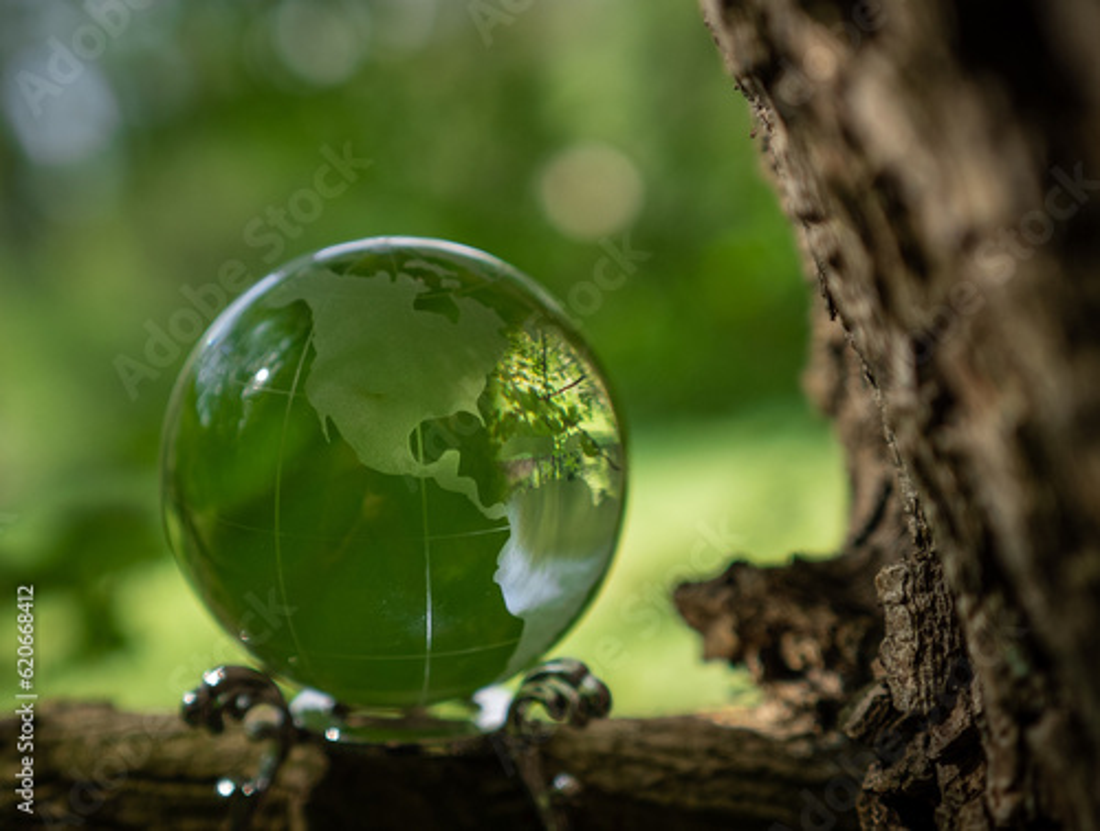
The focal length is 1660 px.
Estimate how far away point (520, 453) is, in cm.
28.4
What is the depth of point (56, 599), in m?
0.402
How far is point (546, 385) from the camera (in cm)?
28.9
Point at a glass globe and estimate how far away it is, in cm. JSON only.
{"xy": [392, 471], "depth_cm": 28.1}
